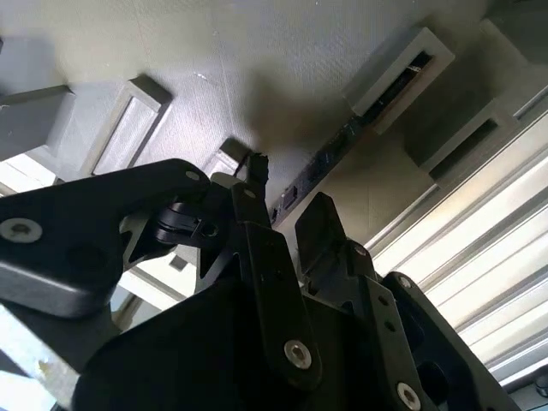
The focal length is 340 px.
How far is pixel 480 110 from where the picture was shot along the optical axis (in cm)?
12.2

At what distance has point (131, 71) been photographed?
14.7cm

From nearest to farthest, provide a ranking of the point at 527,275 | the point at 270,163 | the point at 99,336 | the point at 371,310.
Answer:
the point at 99,336 < the point at 371,310 < the point at 270,163 < the point at 527,275

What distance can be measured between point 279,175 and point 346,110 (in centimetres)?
4.3

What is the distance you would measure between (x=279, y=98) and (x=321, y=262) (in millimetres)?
73

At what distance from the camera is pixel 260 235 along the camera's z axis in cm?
9.1

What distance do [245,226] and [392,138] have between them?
9.2 centimetres

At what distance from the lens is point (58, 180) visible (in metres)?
0.19

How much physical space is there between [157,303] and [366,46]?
191mm

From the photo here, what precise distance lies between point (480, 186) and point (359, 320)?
120mm

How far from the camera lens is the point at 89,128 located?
0.16 m

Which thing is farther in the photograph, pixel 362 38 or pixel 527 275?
pixel 527 275

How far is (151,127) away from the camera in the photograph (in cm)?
15.4

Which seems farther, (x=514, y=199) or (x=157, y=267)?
(x=157, y=267)

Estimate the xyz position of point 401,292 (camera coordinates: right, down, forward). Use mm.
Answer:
(40, 27, 105)

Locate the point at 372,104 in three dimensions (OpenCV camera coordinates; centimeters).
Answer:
(3.8, -3.8, 12.8)

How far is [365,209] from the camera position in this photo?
6.59 inches

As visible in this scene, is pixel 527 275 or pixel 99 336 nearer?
pixel 99 336

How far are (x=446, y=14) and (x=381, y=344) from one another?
0.12 m

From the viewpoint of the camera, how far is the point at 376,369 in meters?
0.07

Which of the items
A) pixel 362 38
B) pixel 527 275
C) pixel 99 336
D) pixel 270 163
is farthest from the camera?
pixel 527 275

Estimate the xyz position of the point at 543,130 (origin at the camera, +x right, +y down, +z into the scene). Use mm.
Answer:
(121, -33, 150)

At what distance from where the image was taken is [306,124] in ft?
0.50
